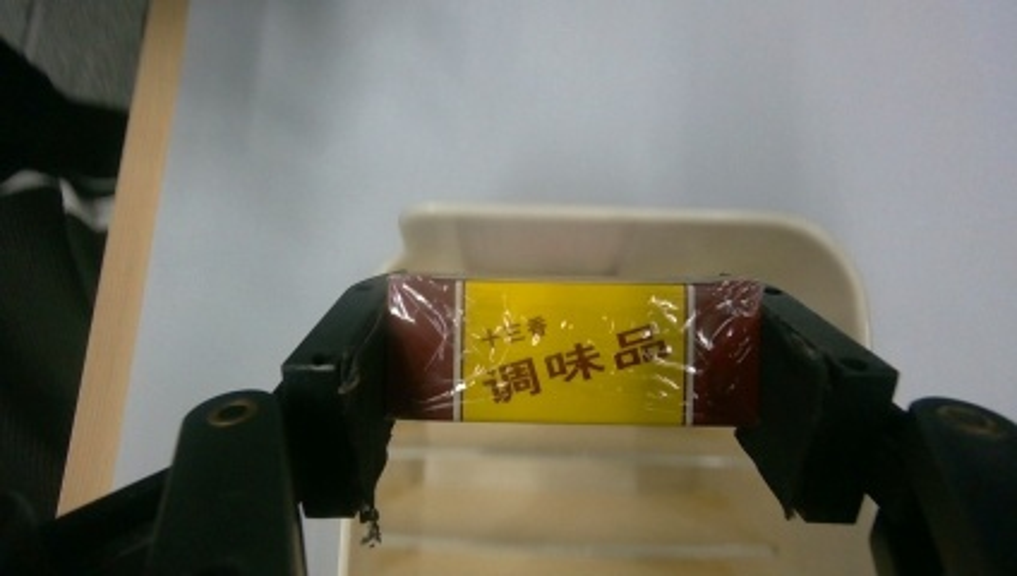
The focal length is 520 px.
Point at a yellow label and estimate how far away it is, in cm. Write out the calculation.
Location: (574, 346)
Edge pixels: (461, 351), (684, 354)
Apparent size = √((684 - 461)² + (354 - 351)²) = 223 px
True size ≈ 3.0 cm
Distance from the camera = focal length · true size / apparent size = 520 · 3.0 / 223 = 7.0 cm
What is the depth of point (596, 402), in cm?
7.0
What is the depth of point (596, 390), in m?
0.070
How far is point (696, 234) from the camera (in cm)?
14.9
